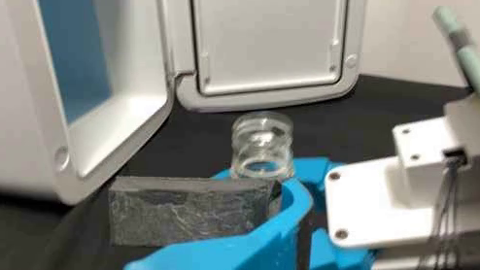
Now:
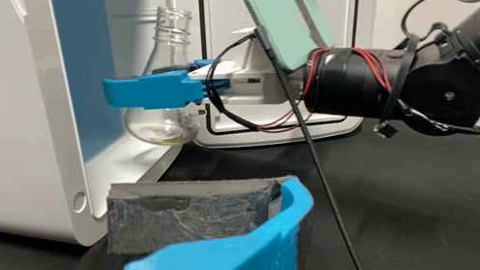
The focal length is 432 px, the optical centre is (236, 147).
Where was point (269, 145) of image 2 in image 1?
[262, 109]
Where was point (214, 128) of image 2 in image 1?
[204, 90]
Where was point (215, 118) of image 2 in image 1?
[204, 80]
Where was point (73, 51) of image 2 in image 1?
[53, 7]
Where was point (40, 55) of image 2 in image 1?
[11, 1]
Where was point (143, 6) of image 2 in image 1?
out of view
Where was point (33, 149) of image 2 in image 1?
[10, 103]
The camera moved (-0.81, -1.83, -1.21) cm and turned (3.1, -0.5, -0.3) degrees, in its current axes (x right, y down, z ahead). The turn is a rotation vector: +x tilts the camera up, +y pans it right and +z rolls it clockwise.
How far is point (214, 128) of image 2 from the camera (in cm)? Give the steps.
Same point in image 1: (204, 90)
Lens distortion: small
Without the rotation = (204, 90) rotated by (-3.1, 0.5, 0.3) degrees = (208, 114)
Parallax in y = 114 − 128 = -14 px
Pixels from centre = 114 − 147 = -33 px
Depth = (focal length × move down − pixels from centre × move ahead) ÷ parallax = (432 × (-1.83) − (-33) × (-1.21)) ÷ (-14) = (-790.56 − 39.93) ÷ (-14) = -830.49 ÷ (-14) = 59.3 cm
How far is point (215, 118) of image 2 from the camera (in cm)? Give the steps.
Same point in image 1: (204, 80)
Lens distortion: small
Without the rotation = (204, 80) rotated by (-3.1, 0.5, 0.3) degrees = (208, 104)
Parallax in y = 104 − 118 = -14 px
Pixels from centre = 104 − 147 = -43 px
Depth = (focal length × move down − pixels from centre × move ahead) ÷ parallax = (432 × (-1.83) − (-43) × (-1.21)) ÷ (-14) = (-790.56 − 52.03) ÷ (-14) = -842.59 ÷ (-14) = 60.2 cm
